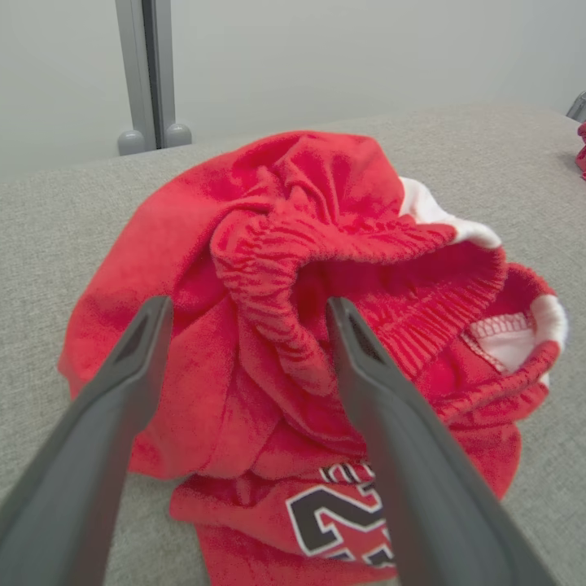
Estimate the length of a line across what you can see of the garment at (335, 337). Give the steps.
Physical size ≈ 13.0 cm
Edges: (150, 475), (486, 226)
Apparent size = √((486 - 150)² + (475 - 226)²) = 418 px
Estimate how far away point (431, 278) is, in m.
0.136
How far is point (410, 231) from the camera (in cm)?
12.4
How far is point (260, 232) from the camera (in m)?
0.107
